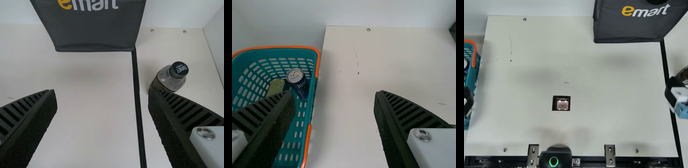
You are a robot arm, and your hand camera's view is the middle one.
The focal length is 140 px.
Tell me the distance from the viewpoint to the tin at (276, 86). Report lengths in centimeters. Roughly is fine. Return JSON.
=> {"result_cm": 53}
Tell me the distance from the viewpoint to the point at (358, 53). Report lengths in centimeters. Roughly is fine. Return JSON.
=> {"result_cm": 48}
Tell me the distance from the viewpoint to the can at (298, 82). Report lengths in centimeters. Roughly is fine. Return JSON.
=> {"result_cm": 42}
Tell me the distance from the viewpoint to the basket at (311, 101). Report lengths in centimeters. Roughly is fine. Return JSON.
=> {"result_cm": 34}
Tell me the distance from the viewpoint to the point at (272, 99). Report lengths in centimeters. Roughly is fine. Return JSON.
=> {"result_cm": 10}
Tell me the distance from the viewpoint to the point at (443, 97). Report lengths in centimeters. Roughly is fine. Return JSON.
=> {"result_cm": 40}
